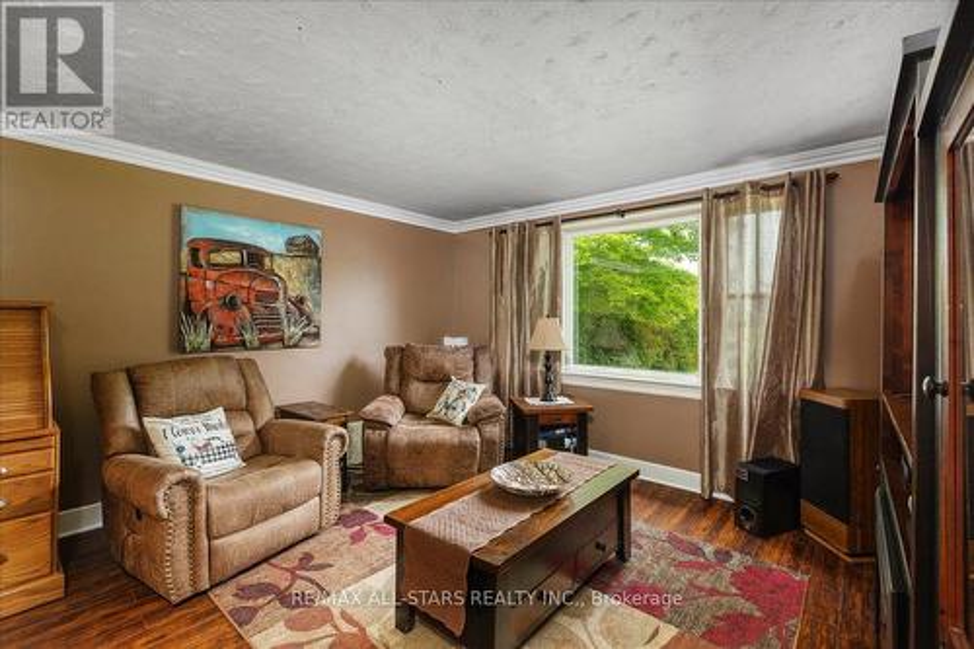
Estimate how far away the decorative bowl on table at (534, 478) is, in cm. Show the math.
Edge pixels: (490, 477), (569, 477)
Physical span: about 37.5 cm
Apparent span = 569 - 490 = 79 px
Focal length: about 430 px
Distance = focal length * physical span / apparent span = 430 * 37.5 / 79 = 204.1 cm
